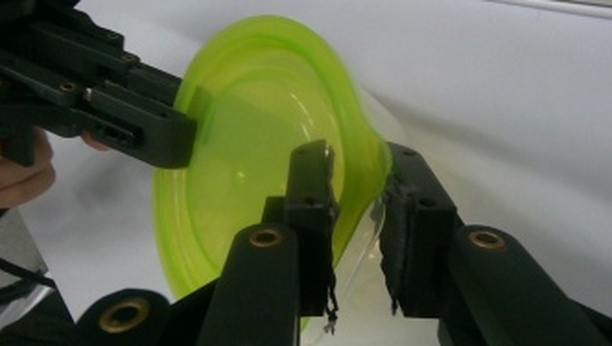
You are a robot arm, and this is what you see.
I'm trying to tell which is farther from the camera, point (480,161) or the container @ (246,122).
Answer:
point (480,161)
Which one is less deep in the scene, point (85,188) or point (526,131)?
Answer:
point (526,131)
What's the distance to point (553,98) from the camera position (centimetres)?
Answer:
16.5
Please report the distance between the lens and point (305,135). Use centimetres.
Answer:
12.1
